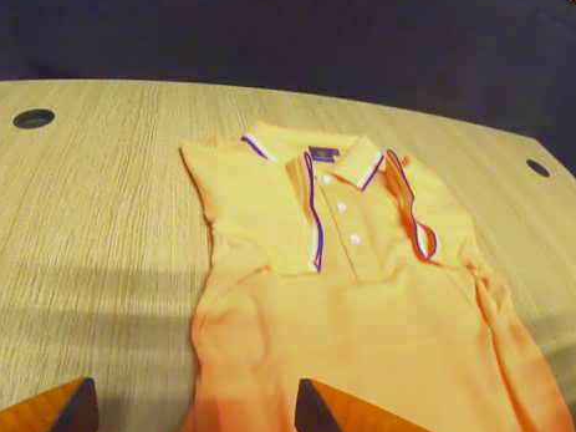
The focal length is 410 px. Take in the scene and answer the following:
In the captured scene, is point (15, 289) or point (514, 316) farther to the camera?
point (514, 316)

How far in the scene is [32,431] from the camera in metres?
0.085

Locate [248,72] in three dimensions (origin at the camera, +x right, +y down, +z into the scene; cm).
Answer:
(-5.3, -25.3, 58.5)

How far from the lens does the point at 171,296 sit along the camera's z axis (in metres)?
0.278

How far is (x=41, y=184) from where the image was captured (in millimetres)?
335

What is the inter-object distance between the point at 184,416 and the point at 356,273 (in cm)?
19.2

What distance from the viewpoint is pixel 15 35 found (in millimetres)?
437

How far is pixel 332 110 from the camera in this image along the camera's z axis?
0.617m

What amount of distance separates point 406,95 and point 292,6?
0.266 m

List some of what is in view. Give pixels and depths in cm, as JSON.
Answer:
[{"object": "orange polo shirt", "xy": [348, 328], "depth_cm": 29.0}]

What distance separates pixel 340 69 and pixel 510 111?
0.390 meters

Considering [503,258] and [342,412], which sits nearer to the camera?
[342,412]

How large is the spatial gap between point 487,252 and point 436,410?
0.229 m

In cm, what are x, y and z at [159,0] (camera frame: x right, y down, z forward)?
(-16.1, -34.8, 46.5)

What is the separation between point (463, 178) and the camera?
53.2cm

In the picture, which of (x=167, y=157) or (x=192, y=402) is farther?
(x=167, y=157)

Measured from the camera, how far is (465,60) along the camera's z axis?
1.967ft

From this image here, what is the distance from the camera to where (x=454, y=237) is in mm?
392
